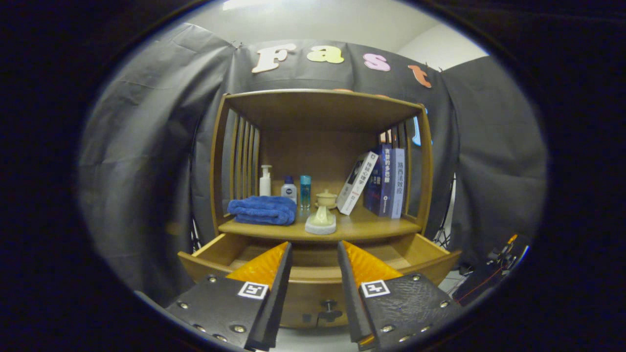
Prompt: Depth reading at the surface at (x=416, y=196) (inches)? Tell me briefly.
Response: The camera is 30.8 inches from the surface at (x=416, y=196).

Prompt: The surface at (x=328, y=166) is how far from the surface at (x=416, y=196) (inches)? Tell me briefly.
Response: Just about 21.9 inches.

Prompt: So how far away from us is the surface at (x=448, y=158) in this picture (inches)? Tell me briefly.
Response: The camera is 31.4 inches from the surface at (x=448, y=158).

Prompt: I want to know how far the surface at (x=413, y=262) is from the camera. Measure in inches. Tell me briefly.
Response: Maybe 12.4 inches.

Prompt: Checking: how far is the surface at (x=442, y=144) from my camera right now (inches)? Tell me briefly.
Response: 30.6 inches, roughly.

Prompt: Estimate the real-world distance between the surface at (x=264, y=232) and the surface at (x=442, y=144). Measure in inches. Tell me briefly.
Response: ~44.3 inches

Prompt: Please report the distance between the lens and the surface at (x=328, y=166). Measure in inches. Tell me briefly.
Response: It's 26.8 inches away.

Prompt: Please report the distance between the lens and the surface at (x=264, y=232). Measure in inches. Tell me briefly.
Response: The depth is 13.4 inches.

